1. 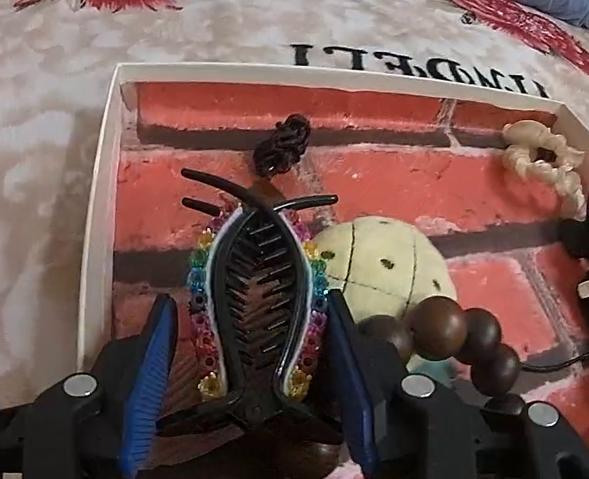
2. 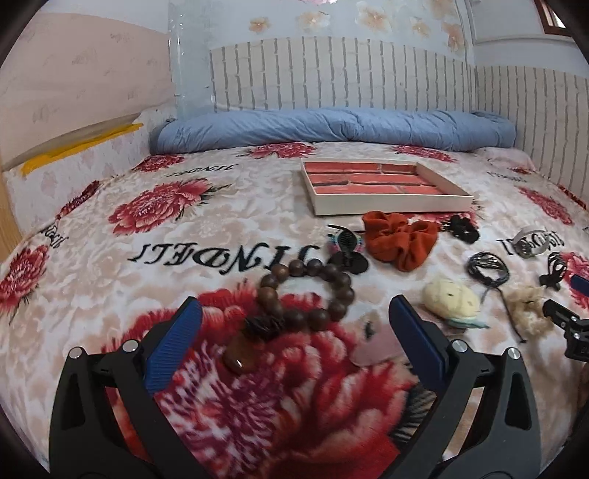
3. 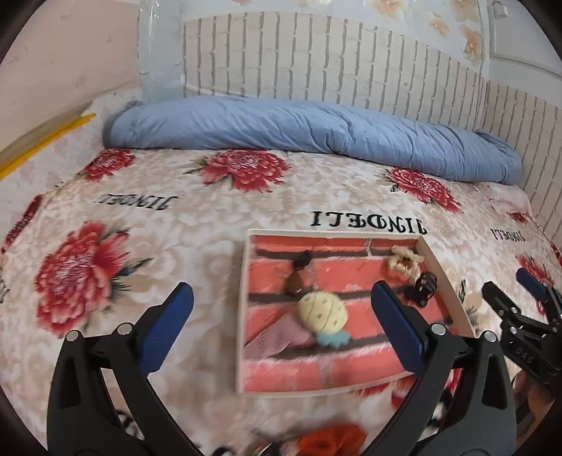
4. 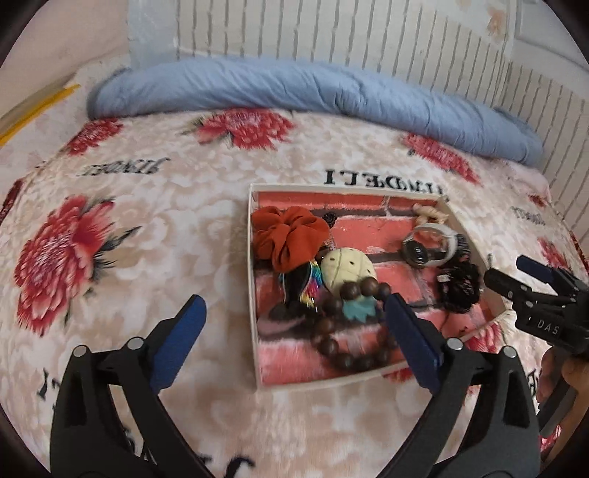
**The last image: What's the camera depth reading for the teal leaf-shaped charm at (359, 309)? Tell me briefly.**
It's 20.6 cm away.

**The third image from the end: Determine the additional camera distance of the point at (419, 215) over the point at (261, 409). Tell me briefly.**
by 23.8 cm

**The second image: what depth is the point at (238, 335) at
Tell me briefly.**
Approximately 16.8 cm.

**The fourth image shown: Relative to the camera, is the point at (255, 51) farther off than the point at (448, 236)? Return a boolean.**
True

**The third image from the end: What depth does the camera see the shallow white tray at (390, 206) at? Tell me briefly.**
Close to 34.9 cm.

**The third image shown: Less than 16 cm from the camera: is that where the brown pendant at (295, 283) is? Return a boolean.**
False

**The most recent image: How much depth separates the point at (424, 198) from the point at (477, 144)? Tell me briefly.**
Close to 26.9 cm.

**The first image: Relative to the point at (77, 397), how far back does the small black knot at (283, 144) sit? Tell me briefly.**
Close to 12.9 cm.

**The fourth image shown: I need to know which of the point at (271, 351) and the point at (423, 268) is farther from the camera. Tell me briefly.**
The point at (423, 268) is the farther one.

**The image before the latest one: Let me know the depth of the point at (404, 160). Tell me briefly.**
67.5 cm from the camera.

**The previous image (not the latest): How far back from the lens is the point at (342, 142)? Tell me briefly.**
It's about 67.4 cm away.

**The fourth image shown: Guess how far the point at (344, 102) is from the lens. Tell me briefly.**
Approximately 59.5 cm.

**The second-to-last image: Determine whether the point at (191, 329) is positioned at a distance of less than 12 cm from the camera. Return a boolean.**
False

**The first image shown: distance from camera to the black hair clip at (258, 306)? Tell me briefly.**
Around 11.8 cm.

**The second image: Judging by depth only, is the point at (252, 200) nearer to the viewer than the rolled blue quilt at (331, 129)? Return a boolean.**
True

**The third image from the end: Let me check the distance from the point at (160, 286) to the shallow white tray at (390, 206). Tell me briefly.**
Estimated: 35.4 cm.

